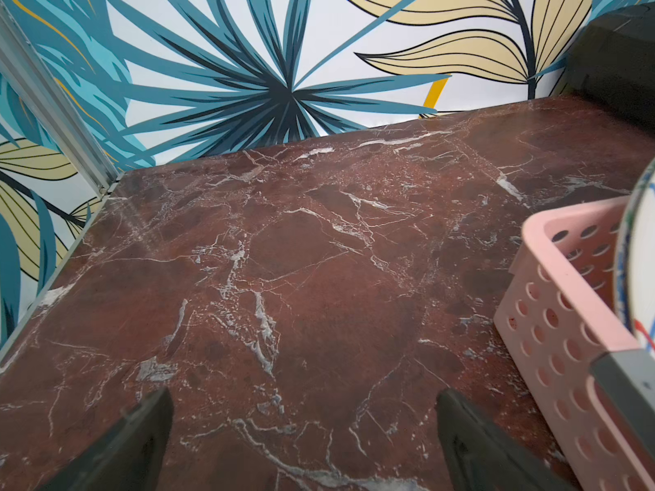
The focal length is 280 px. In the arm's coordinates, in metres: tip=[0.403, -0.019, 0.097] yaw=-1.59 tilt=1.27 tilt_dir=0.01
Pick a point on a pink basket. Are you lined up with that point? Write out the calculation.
Pink basket: pixel (557, 323)
Where the gripper would land if lowered vertically: (319, 456)
Gap right in the image ≈ 0.112 m
Gap up in the image ≈ 0.031 m
Image right, in the arm's axes = (cos(yaw), sin(yaw)) = (cos(-1.59), sin(-1.59)) = (-0.019, -1.000)
Image up, in the arm's axes = (-sin(yaw), cos(yaw)) = (1.000, -0.019)
Move = gap right * image right + gap up * image up = 0.112 * (-0.019, -1.000) + 0.031 * (1.000, -0.019) = (0.029, -0.113) m
Target = tip + move = (0.403, -0.019) + (0.029, -0.113) = (0.432, -0.132) m
Distance to move = sqrt(0.029^2 + (-0.113)^2) = 0.117 m
Lined up (within 0.02 m)? 0.117 >= 0.02, so no
